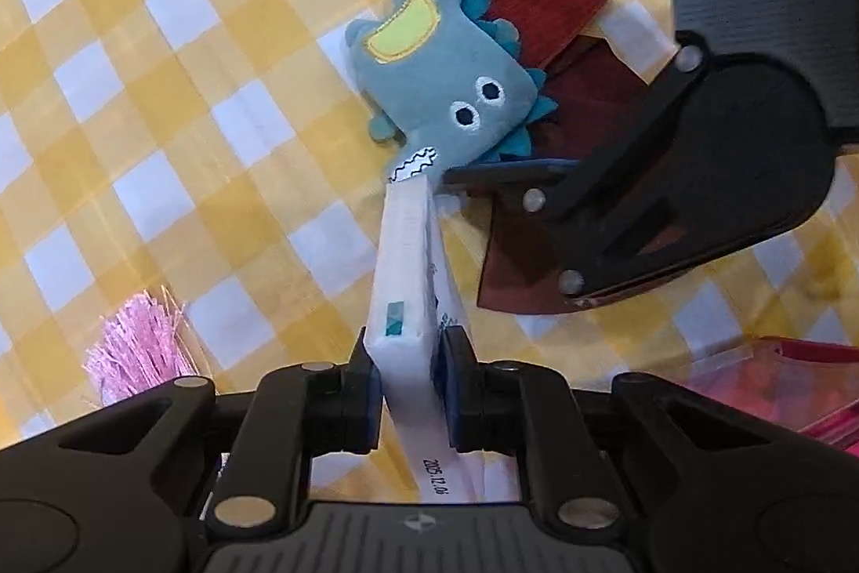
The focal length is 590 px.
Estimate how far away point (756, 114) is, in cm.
12.4
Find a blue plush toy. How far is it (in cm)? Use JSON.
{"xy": [448, 84], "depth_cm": 21.1}
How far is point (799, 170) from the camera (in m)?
0.12
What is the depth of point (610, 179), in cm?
15.6
